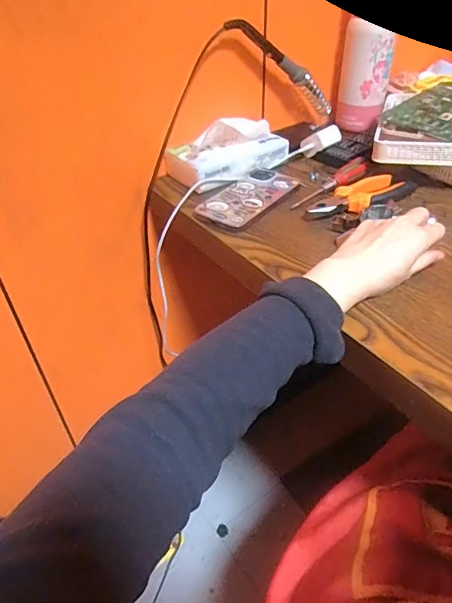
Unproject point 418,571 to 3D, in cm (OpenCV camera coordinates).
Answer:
(16.8, 23.5, 38.3)

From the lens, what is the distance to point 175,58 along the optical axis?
525mm

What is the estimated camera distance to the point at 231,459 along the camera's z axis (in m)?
1.069

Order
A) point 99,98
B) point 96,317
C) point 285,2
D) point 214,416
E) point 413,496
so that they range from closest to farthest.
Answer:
point 214,416, point 413,496, point 99,98, point 285,2, point 96,317

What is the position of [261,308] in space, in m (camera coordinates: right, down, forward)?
(0.026, 0.005, 0.326)

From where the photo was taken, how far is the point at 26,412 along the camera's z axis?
765 mm

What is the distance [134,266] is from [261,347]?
0.408 m

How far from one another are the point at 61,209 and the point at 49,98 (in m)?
0.137

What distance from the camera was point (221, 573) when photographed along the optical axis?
900 mm

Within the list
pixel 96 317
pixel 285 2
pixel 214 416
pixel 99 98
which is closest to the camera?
pixel 214 416

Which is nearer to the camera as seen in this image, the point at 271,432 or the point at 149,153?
the point at 149,153

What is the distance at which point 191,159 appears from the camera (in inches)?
21.45

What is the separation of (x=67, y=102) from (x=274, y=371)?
380 mm

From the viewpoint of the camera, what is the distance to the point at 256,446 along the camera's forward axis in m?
1.096

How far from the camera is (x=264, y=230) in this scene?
1.623 feet

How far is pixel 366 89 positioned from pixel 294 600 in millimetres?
663

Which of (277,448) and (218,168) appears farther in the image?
(277,448)

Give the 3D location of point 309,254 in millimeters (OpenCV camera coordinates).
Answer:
(89, -50, 468)

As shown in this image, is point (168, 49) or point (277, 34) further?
point (277, 34)

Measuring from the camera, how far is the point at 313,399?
3.623ft

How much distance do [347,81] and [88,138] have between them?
387mm

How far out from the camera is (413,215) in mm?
413

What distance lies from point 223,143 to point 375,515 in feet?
1.522
